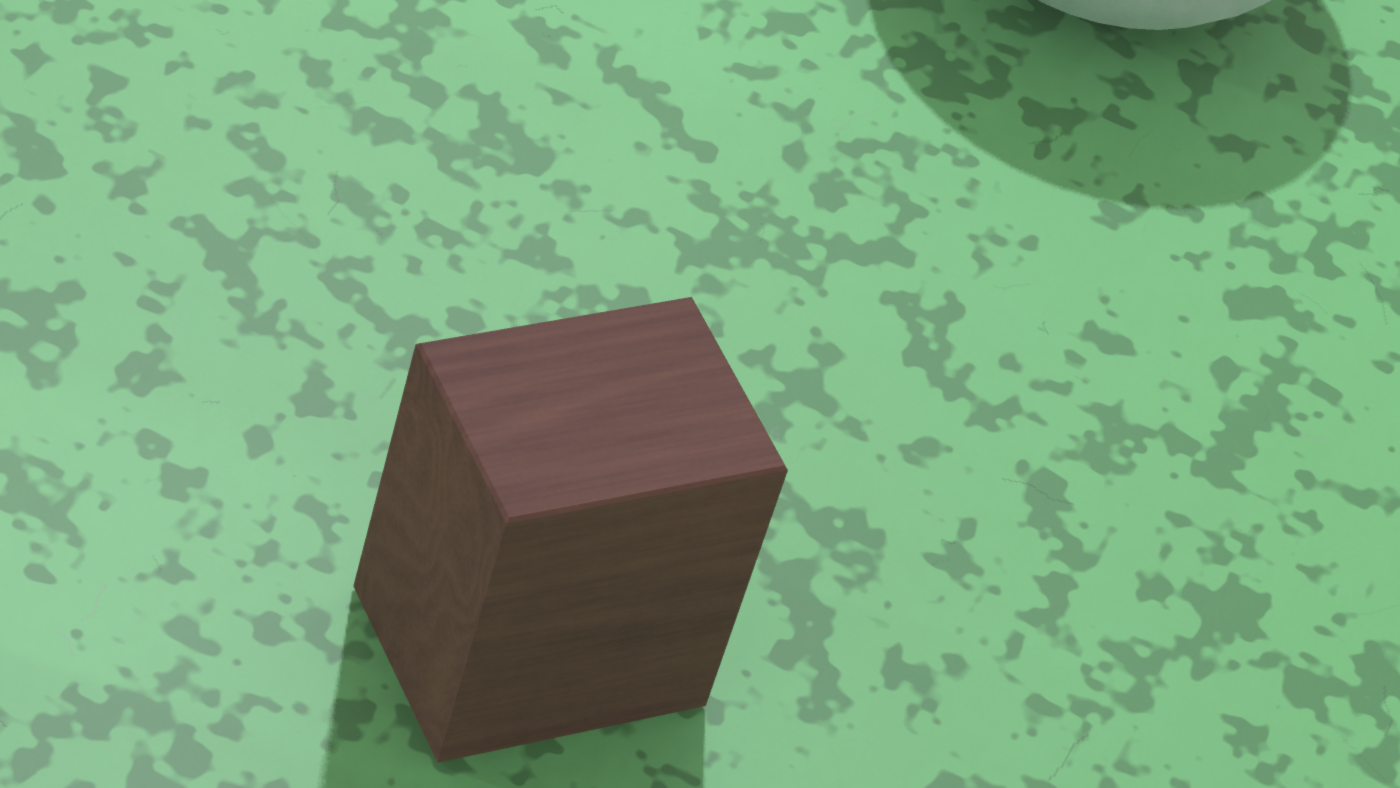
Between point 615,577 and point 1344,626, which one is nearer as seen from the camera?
point 615,577

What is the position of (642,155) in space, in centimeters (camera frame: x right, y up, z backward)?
(-1.0, 4.0, -80.0)

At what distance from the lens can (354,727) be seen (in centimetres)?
70.4

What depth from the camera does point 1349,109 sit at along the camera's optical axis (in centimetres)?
84.8

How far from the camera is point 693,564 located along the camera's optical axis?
690 millimetres

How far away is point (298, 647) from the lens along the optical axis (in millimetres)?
712

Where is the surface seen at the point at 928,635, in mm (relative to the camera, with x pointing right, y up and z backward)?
(35, -37, -741)

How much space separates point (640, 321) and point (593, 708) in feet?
0.194

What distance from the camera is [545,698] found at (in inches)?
27.59

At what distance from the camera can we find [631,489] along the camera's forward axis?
672 mm

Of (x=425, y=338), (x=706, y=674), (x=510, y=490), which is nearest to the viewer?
(x=510, y=490)

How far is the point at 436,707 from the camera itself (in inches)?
27.50

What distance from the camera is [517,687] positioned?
0.696 meters

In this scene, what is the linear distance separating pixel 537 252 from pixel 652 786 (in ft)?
0.358

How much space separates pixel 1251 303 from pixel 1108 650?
8.7cm

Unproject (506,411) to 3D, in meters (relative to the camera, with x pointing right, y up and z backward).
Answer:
(-0.027, -0.002, -0.677)

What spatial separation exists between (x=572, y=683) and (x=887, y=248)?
12.8 cm

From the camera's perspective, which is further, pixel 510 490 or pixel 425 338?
pixel 425 338

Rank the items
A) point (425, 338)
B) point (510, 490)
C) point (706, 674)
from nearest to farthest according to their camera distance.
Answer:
point (510, 490)
point (706, 674)
point (425, 338)

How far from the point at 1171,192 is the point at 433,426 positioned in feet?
0.618

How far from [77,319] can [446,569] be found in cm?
9.3

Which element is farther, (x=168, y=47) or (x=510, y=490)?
(x=168, y=47)

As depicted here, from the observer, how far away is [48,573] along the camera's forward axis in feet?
2.332
